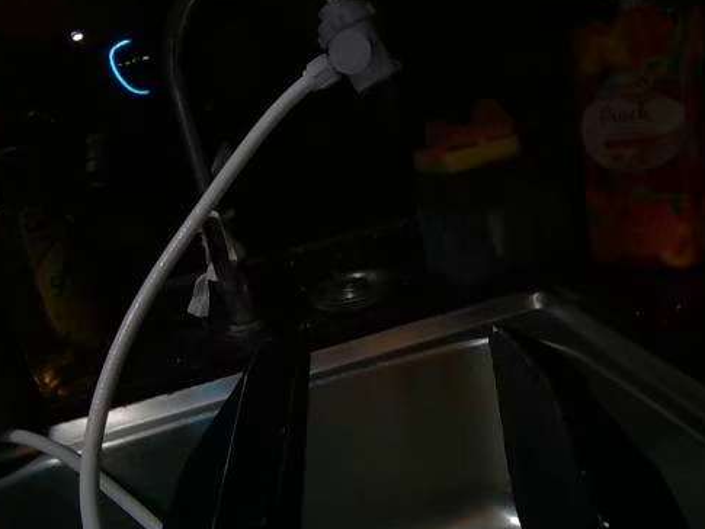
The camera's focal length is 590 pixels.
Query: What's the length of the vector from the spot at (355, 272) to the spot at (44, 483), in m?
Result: 0.297 m
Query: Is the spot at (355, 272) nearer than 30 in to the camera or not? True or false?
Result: true
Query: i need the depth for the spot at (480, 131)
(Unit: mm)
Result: 483 mm
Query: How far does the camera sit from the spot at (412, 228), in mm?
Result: 561 mm
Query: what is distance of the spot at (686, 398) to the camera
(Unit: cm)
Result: 33.9 cm
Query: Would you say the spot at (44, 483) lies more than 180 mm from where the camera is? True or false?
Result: true
